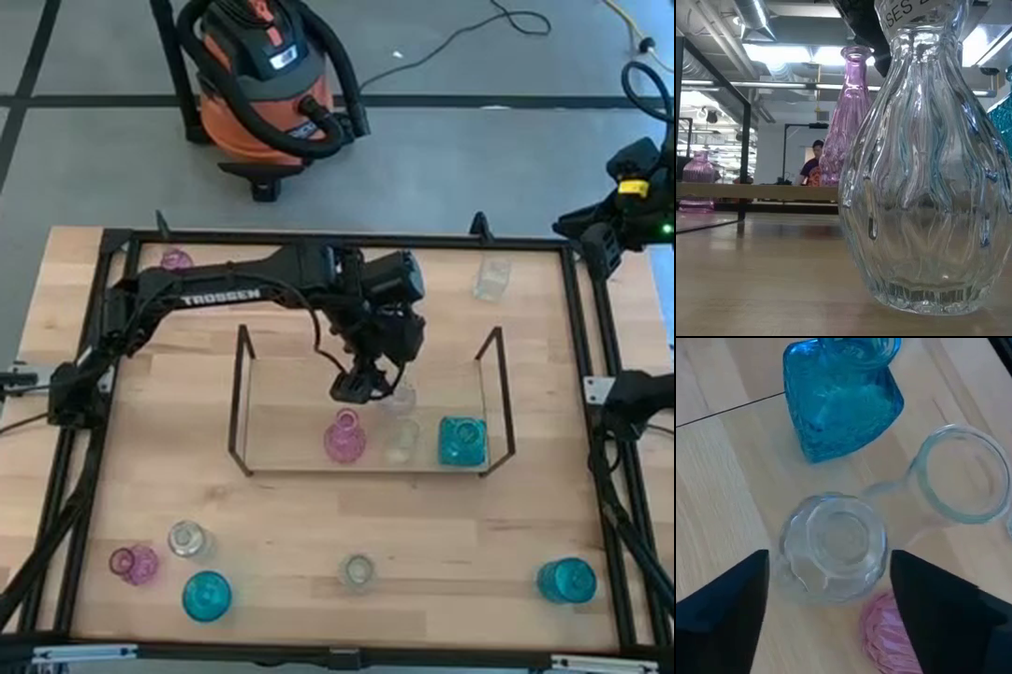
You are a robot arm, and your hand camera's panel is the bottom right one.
Is the gripper going to be short of the teal vase seen at column 840, row 394 even after moving 5 centimeters in the direction it points? Answer yes or no.
Answer: Yes.
Check: the teal vase seen at column 840, row 394 lies to the left of the end effector? Answer yes or no.
Answer: No.
Given the wrist camera frame, should the end effector be moved up or down to point directly at the teal vase seen at column 840, row 394?
Answer: Up.
